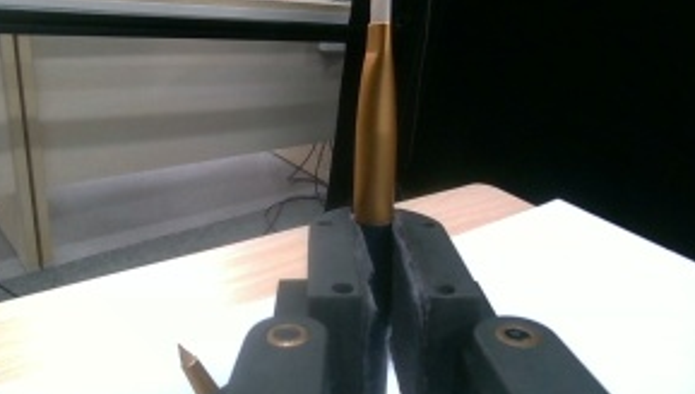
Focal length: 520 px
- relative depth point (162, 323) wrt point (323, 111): -162.0 centimetres.
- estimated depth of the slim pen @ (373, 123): 10.0 centimetres.
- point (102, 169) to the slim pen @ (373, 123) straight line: 145.5 centimetres.
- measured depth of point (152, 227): 164.1 centimetres.
